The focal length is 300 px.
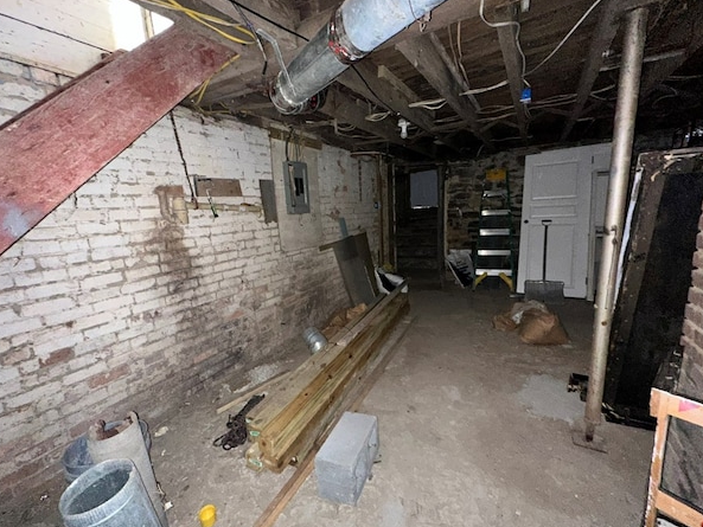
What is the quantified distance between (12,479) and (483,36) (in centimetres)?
414

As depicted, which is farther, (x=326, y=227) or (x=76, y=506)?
(x=326, y=227)

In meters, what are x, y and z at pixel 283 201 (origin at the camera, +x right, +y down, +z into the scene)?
(-0.83, -0.75, 3.71)

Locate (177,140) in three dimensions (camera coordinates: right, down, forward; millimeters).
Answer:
(-1497, -1055, 2607)

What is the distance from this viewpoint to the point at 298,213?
3962 mm

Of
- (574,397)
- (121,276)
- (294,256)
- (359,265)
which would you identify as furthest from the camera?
(359,265)

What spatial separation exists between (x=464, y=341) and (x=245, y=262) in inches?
111

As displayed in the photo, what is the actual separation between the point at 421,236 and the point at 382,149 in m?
3.36

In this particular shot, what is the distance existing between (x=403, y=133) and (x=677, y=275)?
8.84 feet

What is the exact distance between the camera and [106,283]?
2.17 metres

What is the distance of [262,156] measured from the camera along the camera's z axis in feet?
11.3

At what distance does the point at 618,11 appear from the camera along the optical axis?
1.72 m

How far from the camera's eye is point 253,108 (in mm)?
3022

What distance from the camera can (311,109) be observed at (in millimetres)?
2445

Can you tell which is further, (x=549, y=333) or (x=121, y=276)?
(x=549, y=333)

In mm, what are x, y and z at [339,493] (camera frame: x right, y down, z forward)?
(-71, 1362, 1773)

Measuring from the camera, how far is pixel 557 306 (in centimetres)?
493

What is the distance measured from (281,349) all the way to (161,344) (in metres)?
1.45

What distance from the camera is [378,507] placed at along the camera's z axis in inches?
70.0

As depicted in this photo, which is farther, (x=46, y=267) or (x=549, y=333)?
(x=549, y=333)

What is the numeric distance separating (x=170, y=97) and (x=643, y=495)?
3.57 meters

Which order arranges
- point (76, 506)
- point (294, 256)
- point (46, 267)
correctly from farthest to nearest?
point (294, 256)
point (46, 267)
point (76, 506)

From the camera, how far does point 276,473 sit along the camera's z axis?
2.01 meters
